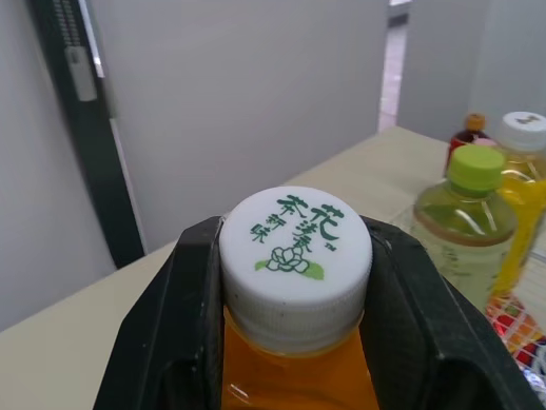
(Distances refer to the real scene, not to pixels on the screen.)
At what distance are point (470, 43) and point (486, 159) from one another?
0.804m

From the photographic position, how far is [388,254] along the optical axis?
0.078 meters

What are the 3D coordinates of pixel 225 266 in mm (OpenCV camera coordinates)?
(-9, 12, 80)

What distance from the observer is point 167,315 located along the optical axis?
0.064m

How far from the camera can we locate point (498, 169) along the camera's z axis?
24.0 cm

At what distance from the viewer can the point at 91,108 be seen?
601mm

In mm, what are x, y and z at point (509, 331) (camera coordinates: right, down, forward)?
(214, 114, 388)

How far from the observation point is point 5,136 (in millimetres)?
557

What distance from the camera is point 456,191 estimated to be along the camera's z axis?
260 millimetres

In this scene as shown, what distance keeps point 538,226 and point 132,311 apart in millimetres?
341

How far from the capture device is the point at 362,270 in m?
0.078

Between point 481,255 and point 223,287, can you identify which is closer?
point 223,287

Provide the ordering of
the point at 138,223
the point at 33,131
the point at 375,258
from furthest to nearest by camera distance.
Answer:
the point at 138,223 > the point at 33,131 > the point at 375,258

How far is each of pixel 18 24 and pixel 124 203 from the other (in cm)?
31.9

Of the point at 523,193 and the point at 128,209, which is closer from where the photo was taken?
the point at 523,193

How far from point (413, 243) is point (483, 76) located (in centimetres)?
101.8

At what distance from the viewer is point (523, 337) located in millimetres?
383

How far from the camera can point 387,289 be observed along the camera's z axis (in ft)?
0.247

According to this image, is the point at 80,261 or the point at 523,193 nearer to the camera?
the point at 523,193

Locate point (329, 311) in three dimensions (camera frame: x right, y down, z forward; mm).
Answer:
(10, 19, 75)

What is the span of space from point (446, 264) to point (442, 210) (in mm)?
33

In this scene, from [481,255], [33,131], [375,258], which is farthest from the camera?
[33,131]
